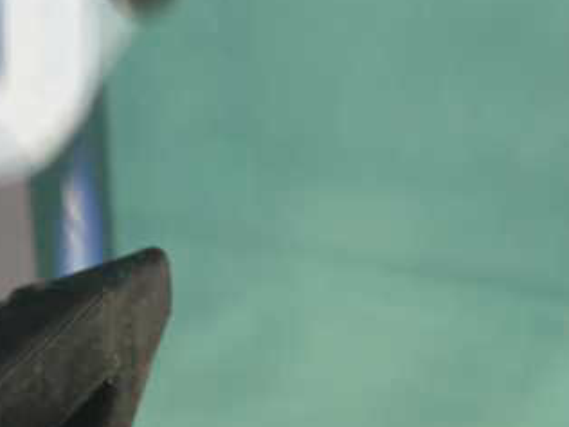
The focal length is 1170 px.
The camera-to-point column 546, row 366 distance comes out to 43.6 cm.
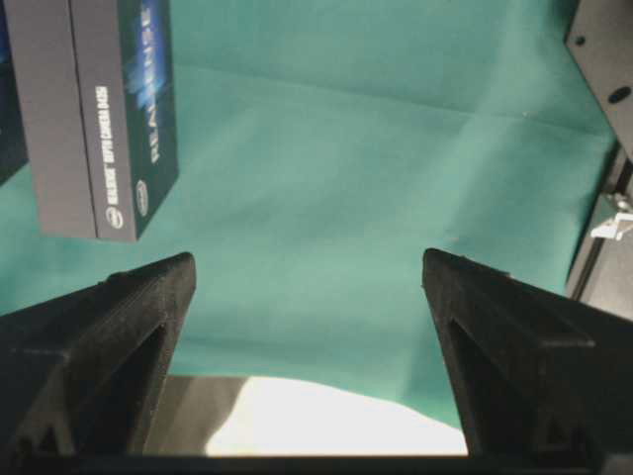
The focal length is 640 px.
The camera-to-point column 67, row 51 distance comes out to 29.8 cm.
